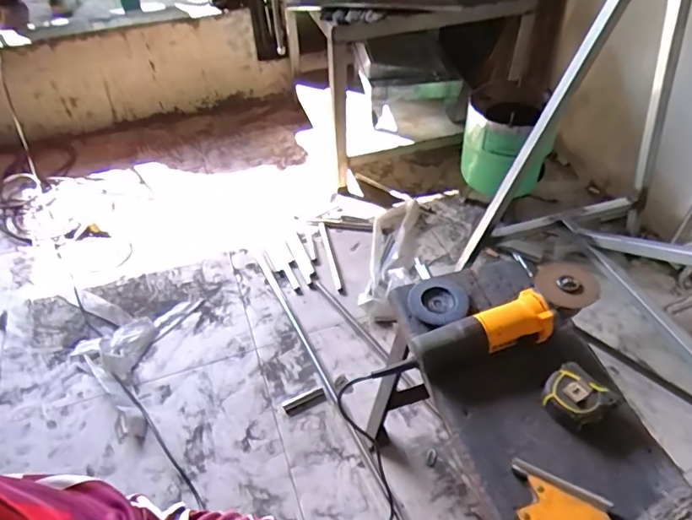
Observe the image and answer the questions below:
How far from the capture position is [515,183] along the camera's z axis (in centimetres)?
105.6

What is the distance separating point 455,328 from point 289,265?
726mm

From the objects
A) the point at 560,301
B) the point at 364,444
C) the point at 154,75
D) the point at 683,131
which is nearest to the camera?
the point at 560,301

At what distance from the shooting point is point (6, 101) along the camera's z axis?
60.42 inches

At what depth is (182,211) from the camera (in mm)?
1643

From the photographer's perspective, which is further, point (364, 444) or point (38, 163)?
point (38, 163)

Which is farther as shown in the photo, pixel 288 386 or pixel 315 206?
pixel 315 206

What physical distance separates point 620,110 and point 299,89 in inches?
39.31

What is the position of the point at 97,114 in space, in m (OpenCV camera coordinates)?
(-0.840, -0.492, 1.707)

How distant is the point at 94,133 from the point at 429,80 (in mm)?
1122

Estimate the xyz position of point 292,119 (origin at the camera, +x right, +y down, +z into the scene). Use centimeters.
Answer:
(-19.7, -51.6, 185.4)

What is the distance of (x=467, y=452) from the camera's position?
673mm

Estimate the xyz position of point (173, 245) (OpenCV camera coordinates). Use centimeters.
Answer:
(-49.1, -4.2, 143.9)

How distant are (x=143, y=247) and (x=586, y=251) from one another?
115.1 cm

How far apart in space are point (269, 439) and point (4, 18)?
4.812 feet

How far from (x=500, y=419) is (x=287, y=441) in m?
0.542

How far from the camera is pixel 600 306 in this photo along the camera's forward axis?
1.312 metres

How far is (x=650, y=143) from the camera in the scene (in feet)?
3.629

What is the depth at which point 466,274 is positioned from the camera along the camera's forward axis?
0.866 m

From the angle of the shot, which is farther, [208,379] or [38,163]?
[38,163]

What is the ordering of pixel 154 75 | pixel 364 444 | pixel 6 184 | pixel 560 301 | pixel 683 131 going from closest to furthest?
pixel 560 301, pixel 364 444, pixel 683 131, pixel 6 184, pixel 154 75

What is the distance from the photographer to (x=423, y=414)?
43.57 inches

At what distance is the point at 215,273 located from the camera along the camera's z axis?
1.401 meters
